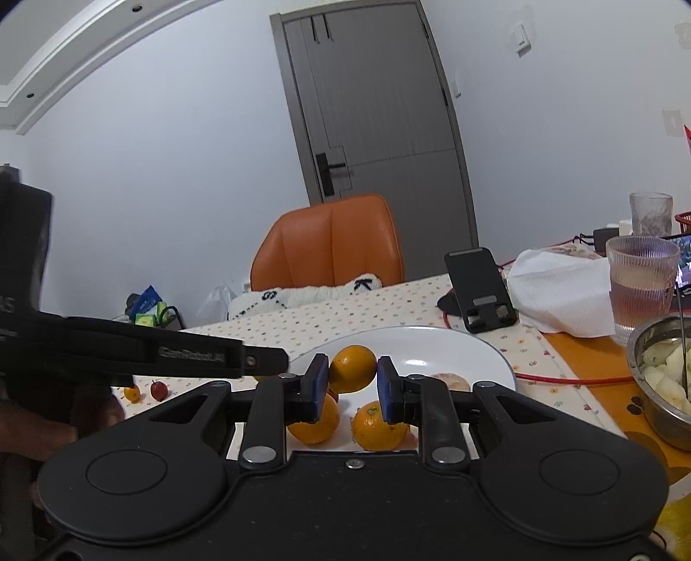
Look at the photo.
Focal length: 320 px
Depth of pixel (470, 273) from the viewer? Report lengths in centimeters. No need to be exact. 39 centimeters
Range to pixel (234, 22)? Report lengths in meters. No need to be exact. 1.35 meters
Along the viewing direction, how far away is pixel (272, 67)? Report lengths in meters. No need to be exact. 1.47 meters
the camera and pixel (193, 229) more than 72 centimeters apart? yes
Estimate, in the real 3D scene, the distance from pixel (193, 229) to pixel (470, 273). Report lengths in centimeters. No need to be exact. 177 centimeters
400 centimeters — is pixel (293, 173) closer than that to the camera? yes
